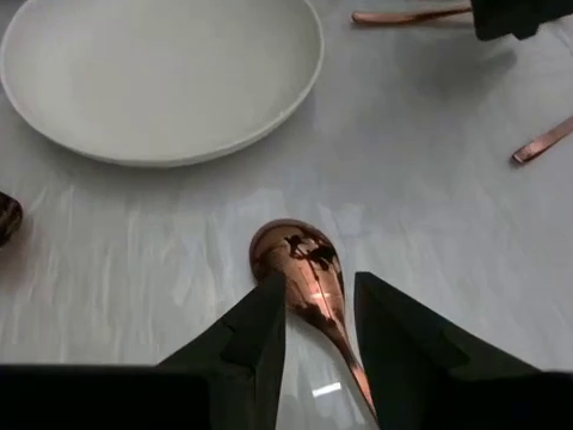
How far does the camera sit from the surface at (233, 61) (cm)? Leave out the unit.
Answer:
26.0
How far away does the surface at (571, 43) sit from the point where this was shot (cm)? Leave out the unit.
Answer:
29.9
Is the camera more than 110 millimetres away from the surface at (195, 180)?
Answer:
yes
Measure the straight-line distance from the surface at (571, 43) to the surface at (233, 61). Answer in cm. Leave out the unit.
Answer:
26.2
